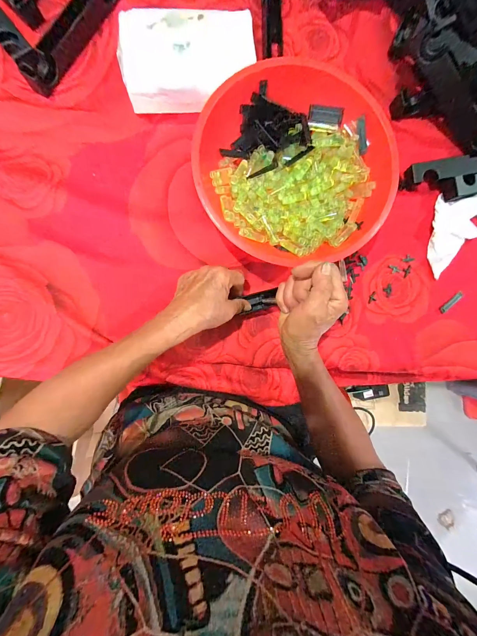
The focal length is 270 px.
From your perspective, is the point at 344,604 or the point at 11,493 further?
the point at 11,493

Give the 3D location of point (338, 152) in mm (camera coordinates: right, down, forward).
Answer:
(134, -222, 357)

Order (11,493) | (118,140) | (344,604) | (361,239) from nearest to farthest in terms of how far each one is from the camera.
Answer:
1. (344,604)
2. (11,493)
3. (361,239)
4. (118,140)

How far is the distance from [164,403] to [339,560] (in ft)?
0.847

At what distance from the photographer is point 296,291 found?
1.013 ft

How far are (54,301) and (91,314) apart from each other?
0.044 meters

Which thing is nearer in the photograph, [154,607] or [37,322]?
[154,607]

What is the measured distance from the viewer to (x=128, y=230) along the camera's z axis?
1.168 ft

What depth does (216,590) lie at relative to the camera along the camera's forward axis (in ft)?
0.508

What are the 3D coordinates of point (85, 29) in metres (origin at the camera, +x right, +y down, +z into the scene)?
(-0.207, -0.390, 0.360)

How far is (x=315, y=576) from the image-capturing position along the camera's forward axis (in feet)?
0.578

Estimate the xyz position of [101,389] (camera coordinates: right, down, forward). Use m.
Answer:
(-0.140, 0.073, 0.274)

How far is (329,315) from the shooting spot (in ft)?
0.950

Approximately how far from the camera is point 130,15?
32.2 cm

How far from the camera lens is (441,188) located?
400 mm

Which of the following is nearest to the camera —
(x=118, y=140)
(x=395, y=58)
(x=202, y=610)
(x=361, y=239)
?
(x=202, y=610)

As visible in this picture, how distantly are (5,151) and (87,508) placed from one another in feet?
1.407

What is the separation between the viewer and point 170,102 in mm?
342

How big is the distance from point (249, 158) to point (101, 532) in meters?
0.435

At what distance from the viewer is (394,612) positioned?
0.573 ft

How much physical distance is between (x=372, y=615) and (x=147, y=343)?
10.68 inches

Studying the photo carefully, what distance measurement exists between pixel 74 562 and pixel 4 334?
30.0 cm

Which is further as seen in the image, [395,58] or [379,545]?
[395,58]
